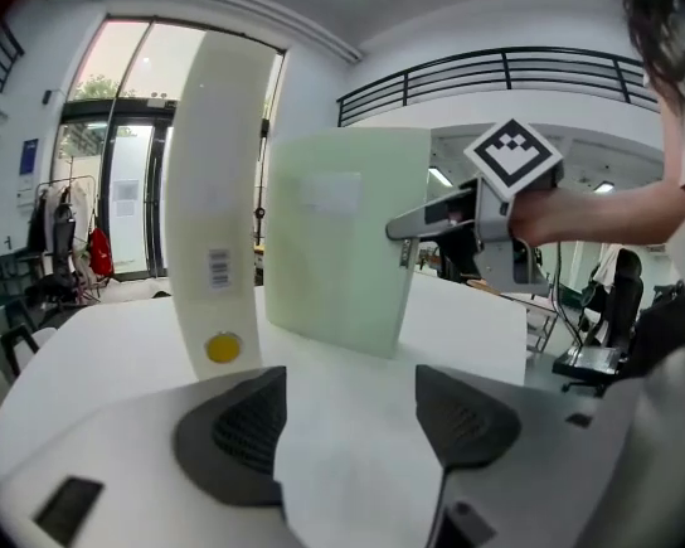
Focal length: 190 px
Query: Is pixel (346, 388) farther from the camera than the yellow sticker at (222, 347), or is it the other way around?
Result: Pixel (346, 388)
Query: Between pixel (384, 194) and the yellow sticker at (222, 347), what's the distance?
Result: 239 mm
Query: What's the camera depth reading for pixel (409, 349)?
Result: 286 mm
Query: How far back from the lens is pixel (314, 436)?
Result: 142 mm
Query: How much distance separates the camera from pixel (384, 194)?
Result: 229 mm
Query: How much more distant from the viewpoint is pixel (440, 164) than pixel (359, 436)?
Result: 3256 mm
